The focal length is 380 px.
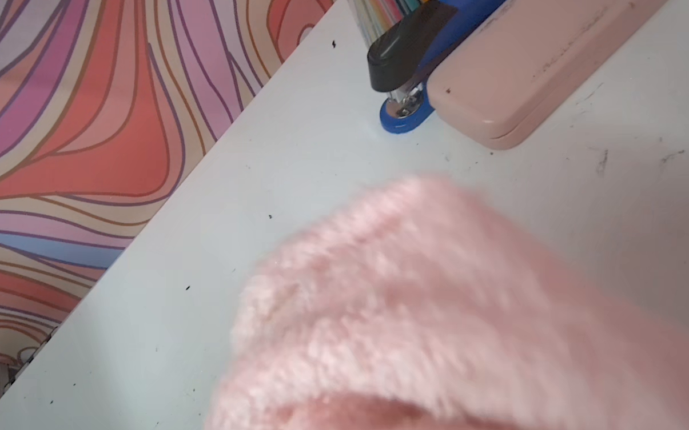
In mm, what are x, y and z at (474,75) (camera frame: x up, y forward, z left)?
(85, 263, -83)

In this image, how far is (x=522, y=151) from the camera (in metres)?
0.259

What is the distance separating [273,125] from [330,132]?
71mm

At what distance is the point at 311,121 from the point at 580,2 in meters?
0.208

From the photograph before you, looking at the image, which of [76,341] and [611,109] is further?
[76,341]

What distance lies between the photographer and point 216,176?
14.89 inches

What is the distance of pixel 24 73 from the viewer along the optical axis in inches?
12.98

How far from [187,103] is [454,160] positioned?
12.47 inches

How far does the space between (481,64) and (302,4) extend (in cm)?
29.6

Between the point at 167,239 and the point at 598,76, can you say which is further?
the point at 167,239

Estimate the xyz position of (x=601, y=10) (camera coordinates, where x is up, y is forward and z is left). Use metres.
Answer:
(0.114, 0.249, -0.152)

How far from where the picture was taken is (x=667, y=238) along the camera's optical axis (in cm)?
20.5

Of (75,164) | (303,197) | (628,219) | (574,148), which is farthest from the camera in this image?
(75,164)

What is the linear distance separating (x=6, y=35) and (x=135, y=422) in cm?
32.6

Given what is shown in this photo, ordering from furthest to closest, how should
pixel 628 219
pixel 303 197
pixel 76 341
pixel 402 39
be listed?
pixel 76 341 → pixel 303 197 → pixel 402 39 → pixel 628 219

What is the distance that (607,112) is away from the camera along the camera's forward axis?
249 mm

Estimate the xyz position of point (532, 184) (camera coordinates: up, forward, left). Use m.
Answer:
(0.017, 0.246, -0.112)

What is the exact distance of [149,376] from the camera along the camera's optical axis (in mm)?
298

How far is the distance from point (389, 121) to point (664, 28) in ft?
0.570

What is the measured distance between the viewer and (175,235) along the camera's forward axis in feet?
1.194

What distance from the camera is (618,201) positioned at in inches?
8.74

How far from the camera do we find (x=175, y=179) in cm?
46.6

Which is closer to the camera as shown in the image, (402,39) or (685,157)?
(685,157)
